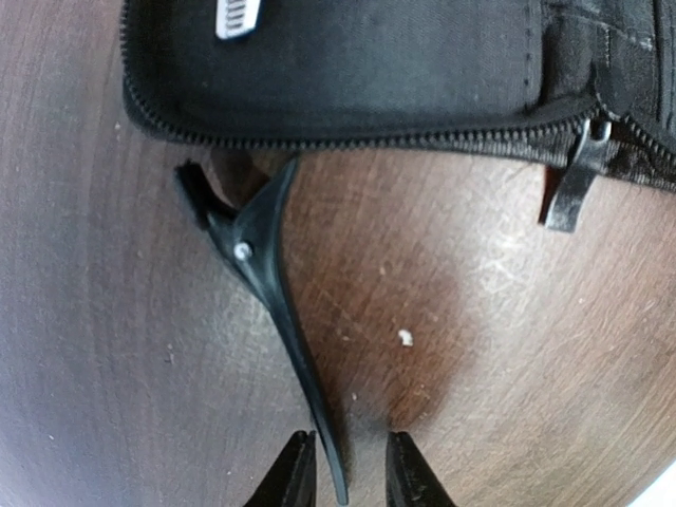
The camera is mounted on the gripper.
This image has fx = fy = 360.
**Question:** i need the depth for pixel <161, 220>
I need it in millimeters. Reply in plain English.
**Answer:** It's roughly 83 millimetres from the lens.

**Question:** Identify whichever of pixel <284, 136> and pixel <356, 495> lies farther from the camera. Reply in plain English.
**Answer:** It would be pixel <356, 495>.

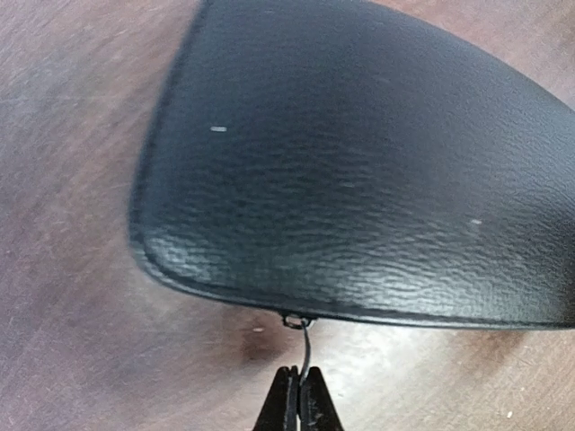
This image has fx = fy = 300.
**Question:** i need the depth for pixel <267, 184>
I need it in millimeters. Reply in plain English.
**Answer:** It's roughly 88 millimetres from the lens.

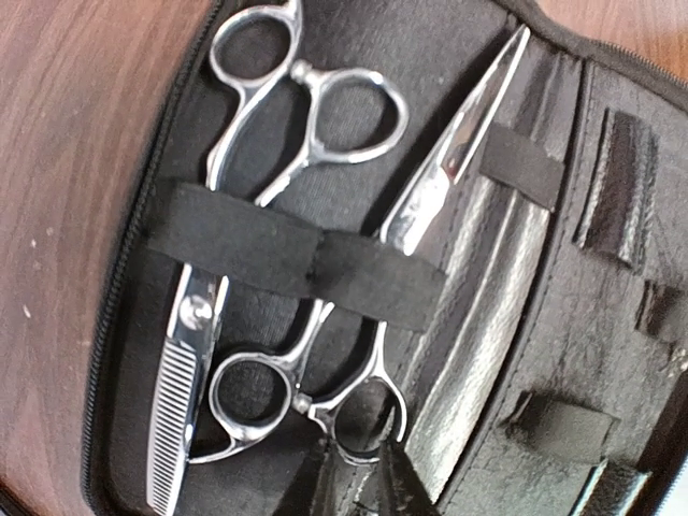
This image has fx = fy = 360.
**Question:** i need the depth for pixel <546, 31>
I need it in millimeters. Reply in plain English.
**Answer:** It's roughly 96 millimetres from the lens.

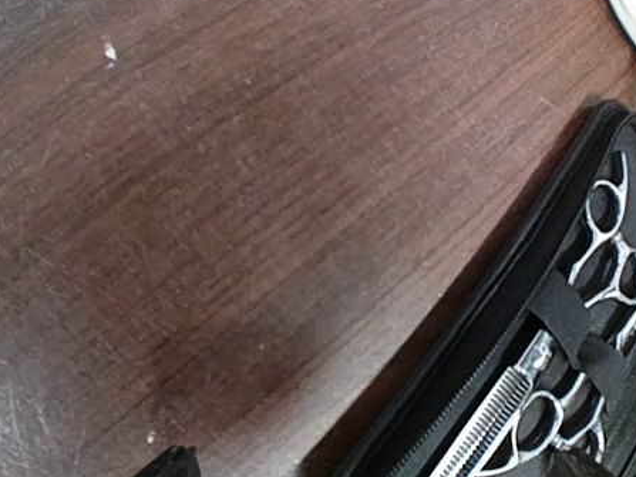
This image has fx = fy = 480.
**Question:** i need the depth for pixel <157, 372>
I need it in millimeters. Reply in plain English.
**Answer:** It's roughly 127 millimetres from the lens.

